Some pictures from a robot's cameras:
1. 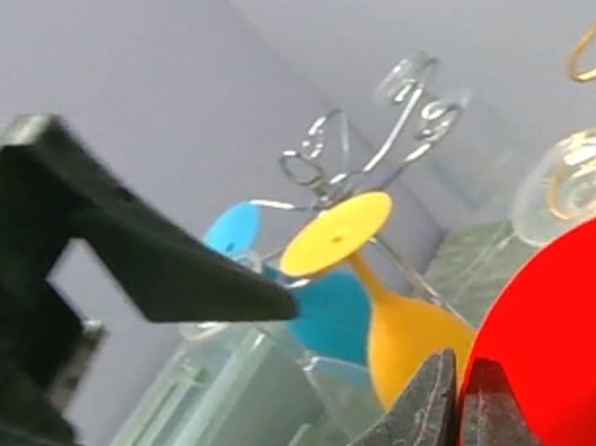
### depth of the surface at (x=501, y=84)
0.901 m

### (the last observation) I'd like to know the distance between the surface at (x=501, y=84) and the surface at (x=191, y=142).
0.365 m

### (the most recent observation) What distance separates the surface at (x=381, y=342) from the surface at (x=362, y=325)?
0.169 m

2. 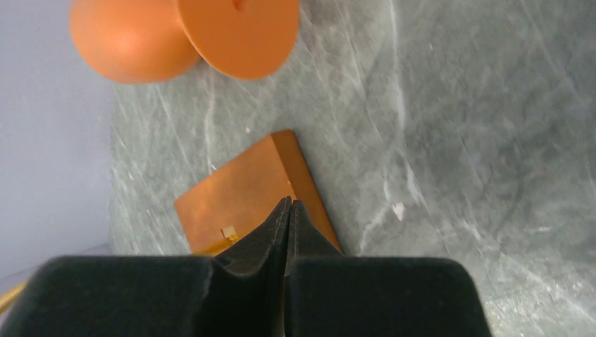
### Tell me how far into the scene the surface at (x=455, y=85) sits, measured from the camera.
0.128 m

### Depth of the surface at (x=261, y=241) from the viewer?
0.091 m

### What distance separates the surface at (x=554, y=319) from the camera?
0.124 m

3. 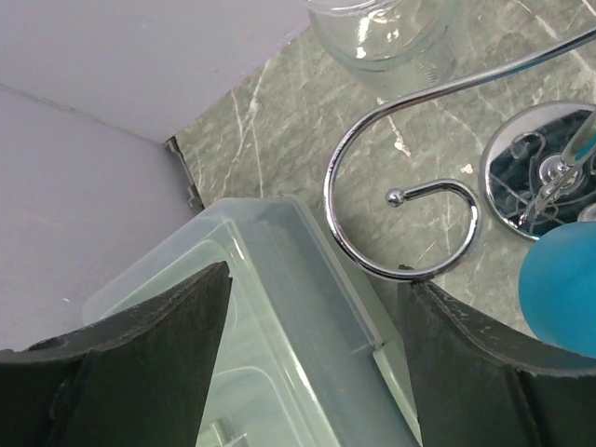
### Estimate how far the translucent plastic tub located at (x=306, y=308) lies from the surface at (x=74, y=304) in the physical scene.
0.228 m

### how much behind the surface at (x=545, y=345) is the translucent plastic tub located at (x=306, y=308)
0.244 m

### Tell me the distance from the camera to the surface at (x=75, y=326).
0.380 m

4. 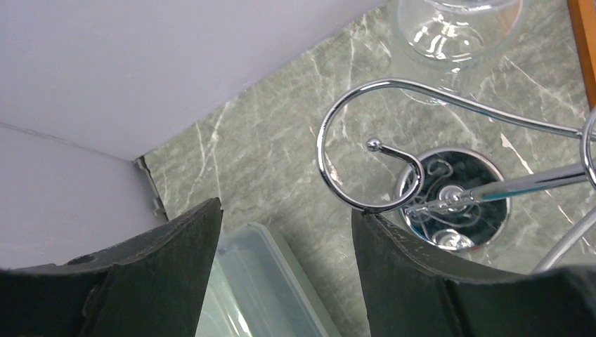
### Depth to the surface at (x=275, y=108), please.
0.498 m

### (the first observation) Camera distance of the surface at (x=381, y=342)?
0.527 m

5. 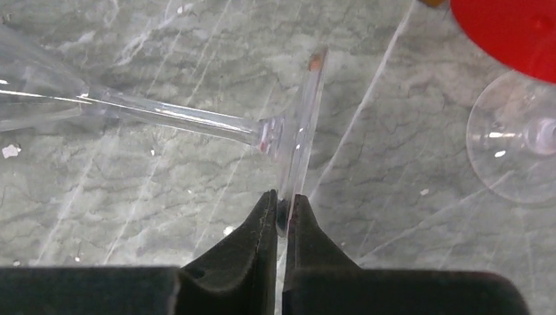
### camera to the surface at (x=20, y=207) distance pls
0.192 m

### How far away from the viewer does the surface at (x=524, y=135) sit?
0.188 m

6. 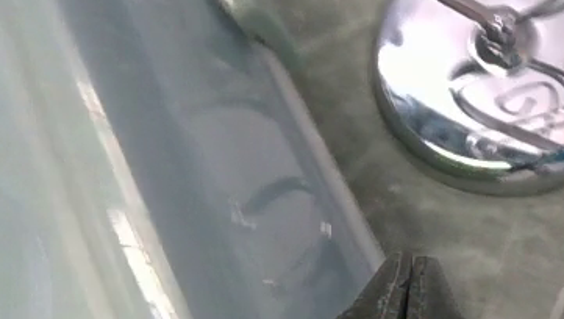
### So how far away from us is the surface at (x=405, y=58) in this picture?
0.347 m

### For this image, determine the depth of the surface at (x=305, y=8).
0.404 m

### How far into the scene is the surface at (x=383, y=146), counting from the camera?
0.358 m

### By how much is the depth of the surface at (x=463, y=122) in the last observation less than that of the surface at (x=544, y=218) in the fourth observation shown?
0.064 m

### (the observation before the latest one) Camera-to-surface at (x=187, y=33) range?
0.187 m

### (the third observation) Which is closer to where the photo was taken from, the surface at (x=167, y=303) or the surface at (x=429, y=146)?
The surface at (x=167, y=303)

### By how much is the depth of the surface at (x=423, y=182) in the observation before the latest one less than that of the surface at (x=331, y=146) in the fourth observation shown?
0.278 m

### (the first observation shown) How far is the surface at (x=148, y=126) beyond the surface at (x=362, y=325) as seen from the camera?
0.310 m

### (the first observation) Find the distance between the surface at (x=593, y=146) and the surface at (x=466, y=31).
0.522 m

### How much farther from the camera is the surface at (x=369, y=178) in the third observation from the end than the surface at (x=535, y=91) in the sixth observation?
0.132 m

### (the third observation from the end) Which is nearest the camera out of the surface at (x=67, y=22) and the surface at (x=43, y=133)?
The surface at (x=67, y=22)

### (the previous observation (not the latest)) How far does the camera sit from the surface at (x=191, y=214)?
0.192 m

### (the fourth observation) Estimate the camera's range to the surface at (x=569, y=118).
0.400 m

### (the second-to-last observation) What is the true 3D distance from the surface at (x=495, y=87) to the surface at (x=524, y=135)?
0.029 m

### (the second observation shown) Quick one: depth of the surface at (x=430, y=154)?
0.143 m

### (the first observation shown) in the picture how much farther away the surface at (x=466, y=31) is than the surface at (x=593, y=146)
0.494 m

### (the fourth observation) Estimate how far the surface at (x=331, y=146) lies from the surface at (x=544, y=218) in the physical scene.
0.297 m

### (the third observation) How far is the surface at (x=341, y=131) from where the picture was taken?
0.493 m

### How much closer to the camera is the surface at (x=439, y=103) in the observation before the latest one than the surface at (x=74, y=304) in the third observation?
0.202 m

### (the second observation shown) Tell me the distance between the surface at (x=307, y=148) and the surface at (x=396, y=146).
0.065 m

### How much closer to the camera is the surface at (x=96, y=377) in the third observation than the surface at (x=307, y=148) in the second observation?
0.134 m

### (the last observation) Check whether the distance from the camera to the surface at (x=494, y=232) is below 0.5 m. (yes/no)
Yes

